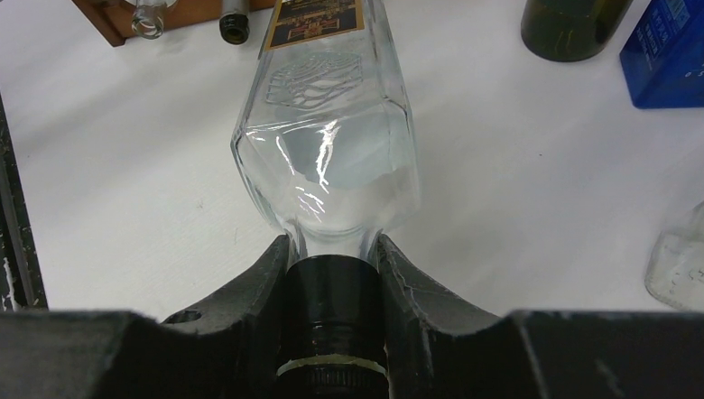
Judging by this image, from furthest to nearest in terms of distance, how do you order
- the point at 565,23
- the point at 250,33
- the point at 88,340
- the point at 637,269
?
1. the point at 250,33
2. the point at 565,23
3. the point at 637,269
4. the point at 88,340

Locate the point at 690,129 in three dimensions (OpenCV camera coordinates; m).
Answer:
(0.246, -0.051, 0.291)

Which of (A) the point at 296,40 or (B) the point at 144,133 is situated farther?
(B) the point at 144,133

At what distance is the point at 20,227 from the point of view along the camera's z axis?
0.345 meters

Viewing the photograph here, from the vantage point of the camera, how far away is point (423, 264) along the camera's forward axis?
274 millimetres

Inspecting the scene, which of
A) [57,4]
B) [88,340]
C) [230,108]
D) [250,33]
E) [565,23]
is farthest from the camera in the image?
[57,4]

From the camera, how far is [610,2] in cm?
28.4

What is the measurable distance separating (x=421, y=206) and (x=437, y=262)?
0.044 meters

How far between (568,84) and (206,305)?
0.341m

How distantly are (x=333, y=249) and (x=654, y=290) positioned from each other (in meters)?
0.232

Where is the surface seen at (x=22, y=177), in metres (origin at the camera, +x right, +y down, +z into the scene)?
(-0.328, -0.022, 0.372)

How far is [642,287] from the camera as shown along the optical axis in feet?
0.815

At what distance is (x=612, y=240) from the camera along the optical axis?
263 mm

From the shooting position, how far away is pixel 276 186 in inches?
5.33

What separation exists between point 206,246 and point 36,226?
0.575ft

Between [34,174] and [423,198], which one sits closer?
[423,198]

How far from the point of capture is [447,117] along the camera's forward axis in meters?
0.327

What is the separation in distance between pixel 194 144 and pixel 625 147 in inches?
13.89

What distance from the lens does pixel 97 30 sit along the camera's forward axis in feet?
1.517

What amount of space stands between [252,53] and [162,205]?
0.592 feet

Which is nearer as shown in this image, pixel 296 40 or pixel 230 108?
pixel 296 40

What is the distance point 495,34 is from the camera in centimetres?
36.0

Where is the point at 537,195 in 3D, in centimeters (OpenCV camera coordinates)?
(13.4, -0.3, 28.5)
